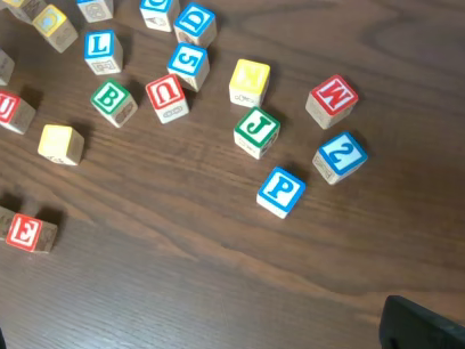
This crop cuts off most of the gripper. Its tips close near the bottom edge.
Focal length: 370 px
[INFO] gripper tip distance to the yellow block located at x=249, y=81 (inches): 11
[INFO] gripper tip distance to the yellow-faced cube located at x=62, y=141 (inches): 12
